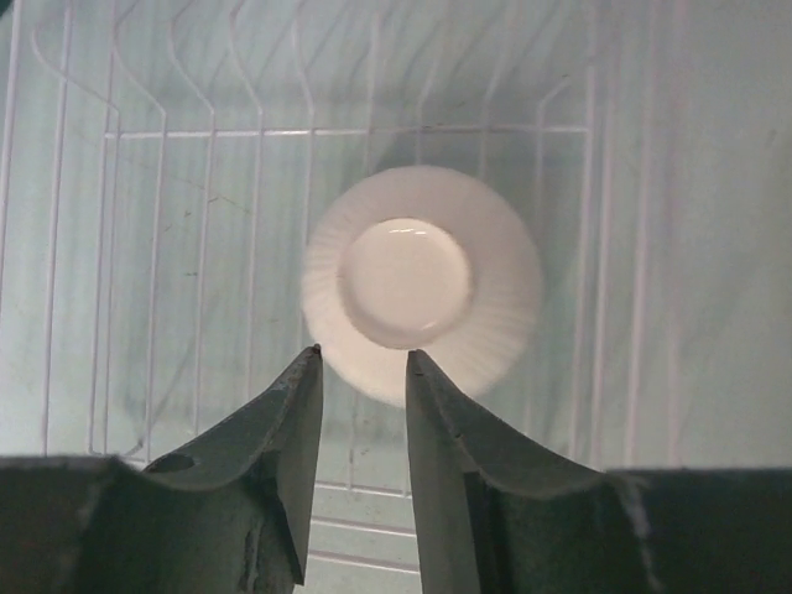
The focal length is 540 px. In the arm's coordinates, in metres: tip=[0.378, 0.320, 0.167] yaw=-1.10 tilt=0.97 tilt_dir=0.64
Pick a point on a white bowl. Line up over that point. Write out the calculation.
White bowl: at (420, 279)
Going straight down, the gripper lands at: (427, 342)
Gap right in the image ≈ 0.008 m
Gap up in the image ≈ 0.027 m
Image right, in the arm's axes = (cos(yaw), sin(yaw)) = (cos(-1.10), sin(-1.10)) = (0.454, -0.891)
Image up, in the arm's axes = (-sin(yaw), cos(yaw)) = (0.891, 0.454)
Move = gap right · image right + gap up · image up = 0.008 · (0.454, -0.891) + 0.027 · (0.891, 0.454) = (0.028, 0.005) m
Goal = tip + move = (0.378, 0.320) + (0.028, 0.005) = (0.406, 0.325) m
Length of the move = √(0.028² + 0.005²) = 0.028 m
Lined up before the move (within 0.02 m)? 0.028 ≥ 0.02, so no
